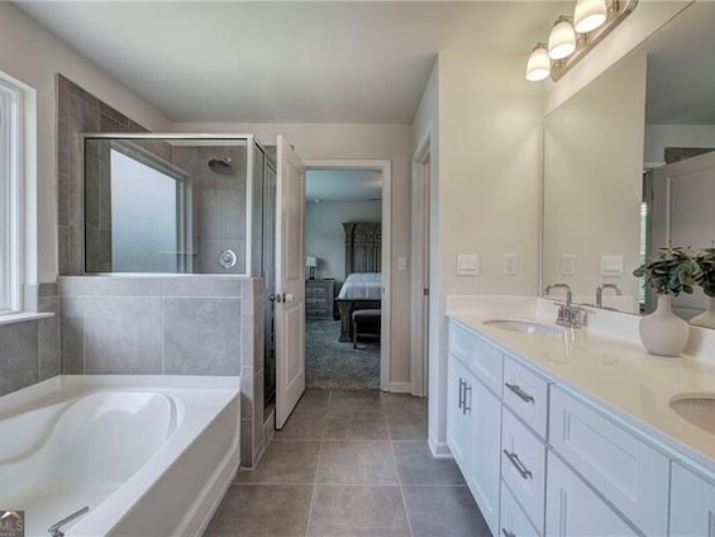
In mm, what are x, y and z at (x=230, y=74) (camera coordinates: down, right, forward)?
(-1276, -833, 2231)

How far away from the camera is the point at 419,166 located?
112 inches

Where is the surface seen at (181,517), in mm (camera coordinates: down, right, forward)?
(947, -671, 1291)

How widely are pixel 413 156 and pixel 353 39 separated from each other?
3.82ft

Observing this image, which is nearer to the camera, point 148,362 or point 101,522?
point 101,522

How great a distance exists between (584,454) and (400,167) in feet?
8.36

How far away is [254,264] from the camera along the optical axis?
7.36 feet

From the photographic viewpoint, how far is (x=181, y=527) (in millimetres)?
1280

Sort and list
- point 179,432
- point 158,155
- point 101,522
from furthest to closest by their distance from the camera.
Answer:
point 158,155 → point 179,432 → point 101,522

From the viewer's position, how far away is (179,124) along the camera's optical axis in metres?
3.00

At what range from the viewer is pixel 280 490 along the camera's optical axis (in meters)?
1.72

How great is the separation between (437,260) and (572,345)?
887 millimetres

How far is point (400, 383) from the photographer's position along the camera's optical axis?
9.93 ft

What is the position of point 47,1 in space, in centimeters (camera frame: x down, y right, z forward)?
(-126, -147, 159)

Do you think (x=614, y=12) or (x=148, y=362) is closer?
(x=614, y=12)

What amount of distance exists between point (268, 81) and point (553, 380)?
93.6 inches

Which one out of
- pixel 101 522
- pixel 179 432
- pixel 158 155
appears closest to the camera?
pixel 101 522

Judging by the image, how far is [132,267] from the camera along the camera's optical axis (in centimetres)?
213

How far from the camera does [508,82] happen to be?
201 cm

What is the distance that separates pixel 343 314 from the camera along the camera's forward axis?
483cm

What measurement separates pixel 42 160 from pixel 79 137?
0.29 m

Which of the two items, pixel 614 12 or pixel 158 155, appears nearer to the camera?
pixel 614 12

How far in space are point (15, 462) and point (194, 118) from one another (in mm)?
2599
